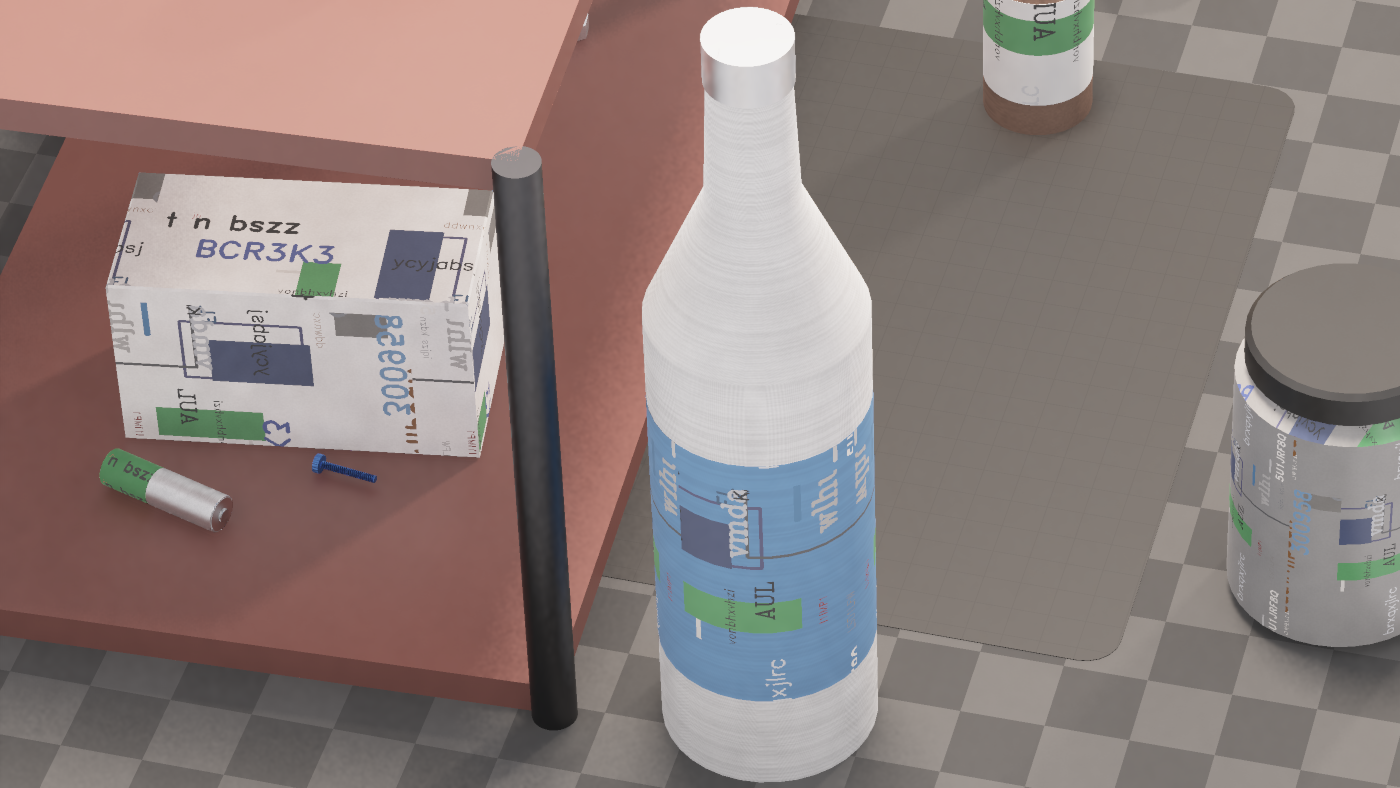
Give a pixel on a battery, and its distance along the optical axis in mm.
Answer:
(166,490), 2096 mm

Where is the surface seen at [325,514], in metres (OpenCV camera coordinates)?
(-0.136, 0.044, 2.102)

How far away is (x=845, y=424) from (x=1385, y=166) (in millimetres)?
406

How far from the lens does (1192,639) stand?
2.060 meters

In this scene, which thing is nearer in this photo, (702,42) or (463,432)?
(702,42)

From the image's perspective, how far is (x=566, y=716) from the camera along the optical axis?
203.4cm

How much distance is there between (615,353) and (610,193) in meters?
0.092

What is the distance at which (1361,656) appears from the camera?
2051mm

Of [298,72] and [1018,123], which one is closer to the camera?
[298,72]

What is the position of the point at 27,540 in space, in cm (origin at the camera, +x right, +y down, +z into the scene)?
(-24.3, 5.3, 209.7)

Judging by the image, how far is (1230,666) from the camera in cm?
204.9

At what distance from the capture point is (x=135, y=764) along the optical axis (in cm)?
203.1

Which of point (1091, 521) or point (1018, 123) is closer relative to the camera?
point (1091, 521)

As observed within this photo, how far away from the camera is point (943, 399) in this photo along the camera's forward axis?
7.074 feet

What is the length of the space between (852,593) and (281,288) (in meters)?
0.252

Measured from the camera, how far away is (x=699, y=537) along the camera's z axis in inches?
76.54

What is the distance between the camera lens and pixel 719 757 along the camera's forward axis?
2.012m

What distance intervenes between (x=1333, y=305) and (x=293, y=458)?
0.390m

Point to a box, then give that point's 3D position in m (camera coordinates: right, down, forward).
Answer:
[307, 314], at (-0.141, -0.029, 2.083)
